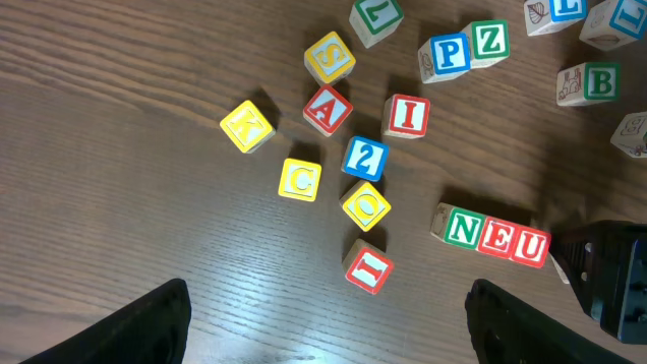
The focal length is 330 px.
Please report the distance between the lens and the surface at x=31, y=256. Reply in plain English.
=> Measured from the camera, the surface at x=31, y=256 is 28.1 centimetres away.
Camera-to-surface at x=175, y=226 range? Reply in plain English.
=> The distance between the lens and the surface at x=175, y=226 is 28.6 centimetres.
How far away from the viewer does the surface at x=475, y=106 sit? Reply in plain English.
=> The surface at x=475, y=106 sits 29.2 centimetres from the camera.
Quick one: depth of the surface at x=247, y=127? Reply in plain English.
=> The photo places the surface at x=247, y=127 at a depth of 25.3 centimetres.
Is the surface at x=61, y=142 more distant from the camera than 50 centimetres?
=> No.
What distance is the surface at x=505, y=102 from the camera at? Reply in plain English.
=> The distance from the camera to the surface at x=505, y=102 is 29.3 centimetres.
what depth is the surface at x=61, y=51 at
Reply in plain English.
=> The camera is separated from the surface at x=61, y=51 by 27.2 centimetres.
The surface at x=505, y=102 is how far from the surface at x=175, y=226? Reply in plain English.
=> The distance of the surface at x=175, y=226 from the surface at x=505, y=102 is about 31.1 centimetres.
